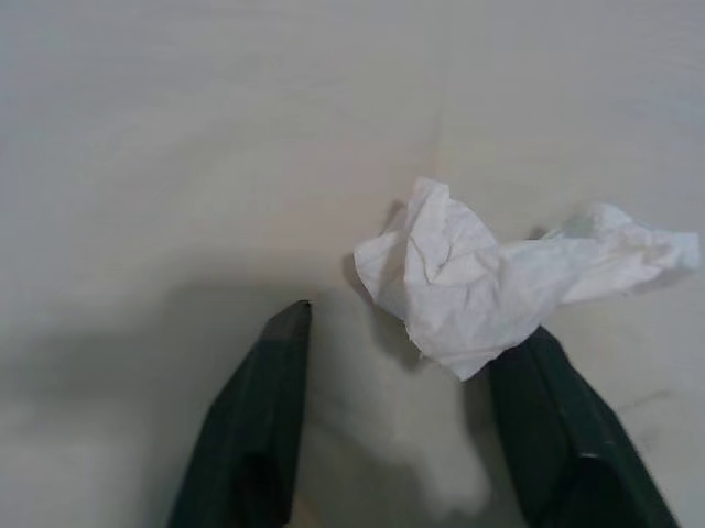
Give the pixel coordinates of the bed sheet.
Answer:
(164, 132)

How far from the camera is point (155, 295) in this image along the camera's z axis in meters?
0.105

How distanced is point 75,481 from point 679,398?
0.126 metres

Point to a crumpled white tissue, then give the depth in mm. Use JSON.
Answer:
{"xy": [485, 287], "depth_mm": 83}

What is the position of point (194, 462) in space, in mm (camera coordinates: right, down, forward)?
(-24, 30, 65)

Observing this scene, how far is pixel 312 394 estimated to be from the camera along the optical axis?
0.097 meters

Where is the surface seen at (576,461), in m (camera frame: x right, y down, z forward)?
(0.033, 0.030, 0.065)

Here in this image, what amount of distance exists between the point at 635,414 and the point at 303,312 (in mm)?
74

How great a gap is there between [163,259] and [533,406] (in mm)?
89

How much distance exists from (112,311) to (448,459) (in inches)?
3.22

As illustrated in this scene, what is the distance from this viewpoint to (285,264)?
0.112 metres

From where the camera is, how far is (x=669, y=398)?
96 mm

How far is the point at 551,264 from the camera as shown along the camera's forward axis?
0.276ft

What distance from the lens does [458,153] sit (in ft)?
0.452

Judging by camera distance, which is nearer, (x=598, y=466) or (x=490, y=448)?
(x=598, y=466)

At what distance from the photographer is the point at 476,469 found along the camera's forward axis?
90 mm

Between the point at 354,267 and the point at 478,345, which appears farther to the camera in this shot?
the point at 354,267

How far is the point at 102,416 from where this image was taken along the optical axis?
91mm

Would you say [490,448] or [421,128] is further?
[421,128]
